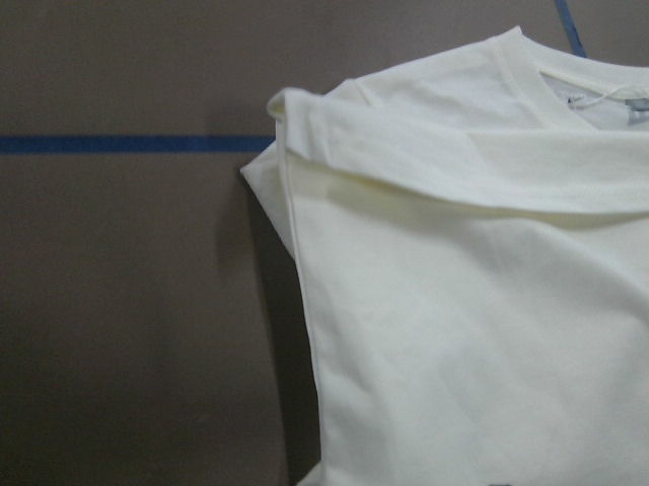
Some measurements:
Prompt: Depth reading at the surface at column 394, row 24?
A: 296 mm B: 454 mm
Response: A

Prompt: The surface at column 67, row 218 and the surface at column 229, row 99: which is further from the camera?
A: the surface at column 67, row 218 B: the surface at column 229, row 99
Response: B

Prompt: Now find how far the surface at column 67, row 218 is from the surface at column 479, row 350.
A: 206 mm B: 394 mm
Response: A

